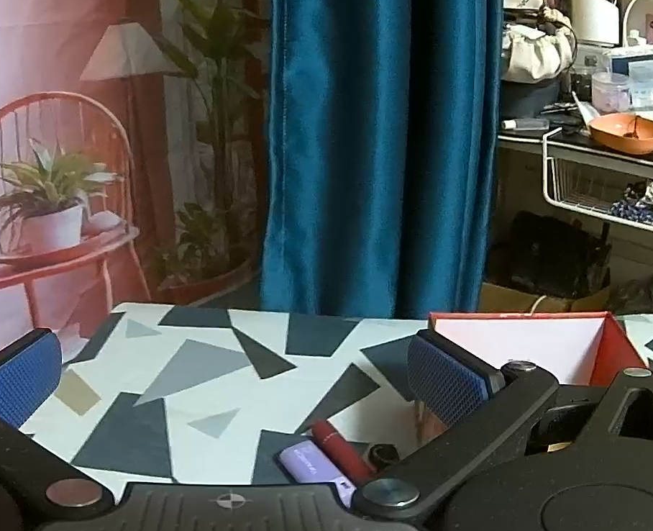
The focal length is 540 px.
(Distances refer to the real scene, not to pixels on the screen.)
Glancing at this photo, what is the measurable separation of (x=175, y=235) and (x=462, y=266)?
73.4 cm

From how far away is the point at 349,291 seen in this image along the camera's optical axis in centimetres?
83.2

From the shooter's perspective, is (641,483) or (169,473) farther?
(169,473)

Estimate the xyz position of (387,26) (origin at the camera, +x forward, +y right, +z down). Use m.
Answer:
(0.633, 0.085, -0.298)

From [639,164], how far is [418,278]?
44.3 cm

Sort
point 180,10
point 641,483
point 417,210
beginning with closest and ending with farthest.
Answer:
point 641,483 < point 417,210 < point 180,10

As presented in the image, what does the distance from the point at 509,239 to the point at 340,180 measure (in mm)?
707

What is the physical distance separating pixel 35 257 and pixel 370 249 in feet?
2.348

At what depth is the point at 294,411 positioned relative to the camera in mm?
629

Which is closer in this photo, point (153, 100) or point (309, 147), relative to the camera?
point (309, 147)

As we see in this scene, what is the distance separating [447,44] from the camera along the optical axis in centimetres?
70.4

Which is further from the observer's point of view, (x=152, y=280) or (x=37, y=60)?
(x=152, y=280)

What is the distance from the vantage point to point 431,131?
0.760 meters

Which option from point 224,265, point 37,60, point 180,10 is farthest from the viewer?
point 224,265

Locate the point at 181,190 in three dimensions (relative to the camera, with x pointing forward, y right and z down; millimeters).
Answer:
(1310, -363, -187)

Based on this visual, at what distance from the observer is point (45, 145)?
0.971m

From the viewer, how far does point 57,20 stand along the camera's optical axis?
905mm

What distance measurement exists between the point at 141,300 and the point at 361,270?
713mm

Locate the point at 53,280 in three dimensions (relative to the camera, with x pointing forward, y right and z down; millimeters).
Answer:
(1076, -594, 44)

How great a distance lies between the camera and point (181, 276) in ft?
4.558

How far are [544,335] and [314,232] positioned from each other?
0.367m

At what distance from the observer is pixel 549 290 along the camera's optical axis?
1167 millimetres

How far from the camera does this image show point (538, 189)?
1.428 metres
